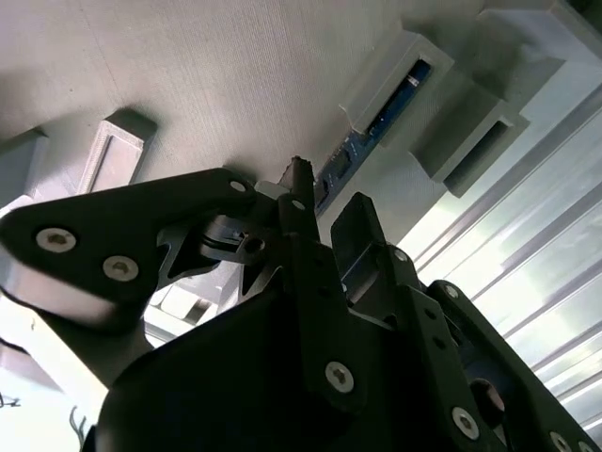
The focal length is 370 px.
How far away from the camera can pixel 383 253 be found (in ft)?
0.413

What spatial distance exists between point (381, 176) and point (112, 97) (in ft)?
0.374

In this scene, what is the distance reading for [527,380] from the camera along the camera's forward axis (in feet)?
0.308

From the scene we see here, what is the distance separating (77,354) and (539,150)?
0.592ft

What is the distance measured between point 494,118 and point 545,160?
0.058m

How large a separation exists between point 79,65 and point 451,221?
17.2 centimetres

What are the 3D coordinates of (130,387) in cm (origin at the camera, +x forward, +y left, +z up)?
(5.6, 2.6, -2.5)

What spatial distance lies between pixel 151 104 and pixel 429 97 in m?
0.109

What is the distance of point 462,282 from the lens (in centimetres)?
19.9

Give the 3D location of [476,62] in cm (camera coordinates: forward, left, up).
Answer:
(13.7, -6.6, 6.0)

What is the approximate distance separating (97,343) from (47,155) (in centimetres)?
12.7

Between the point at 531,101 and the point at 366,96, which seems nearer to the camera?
the point at 366,96

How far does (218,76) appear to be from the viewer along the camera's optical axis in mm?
141

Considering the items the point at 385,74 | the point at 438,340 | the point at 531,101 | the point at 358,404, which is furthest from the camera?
the point at 531,101

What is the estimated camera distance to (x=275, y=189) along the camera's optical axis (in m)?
0.130

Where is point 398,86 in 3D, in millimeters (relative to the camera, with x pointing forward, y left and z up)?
(122, -32, 45)

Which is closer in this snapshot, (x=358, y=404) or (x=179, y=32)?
(x=358, y=404)

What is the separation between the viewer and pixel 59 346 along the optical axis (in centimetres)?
6.5

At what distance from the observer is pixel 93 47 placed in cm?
13.6

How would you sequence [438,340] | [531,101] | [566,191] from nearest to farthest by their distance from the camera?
[438,340] < [531,101] < [566,191]

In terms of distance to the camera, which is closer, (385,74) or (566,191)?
(385,74)

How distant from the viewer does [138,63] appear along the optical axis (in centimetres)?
13.9

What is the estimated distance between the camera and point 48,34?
0.440 ft
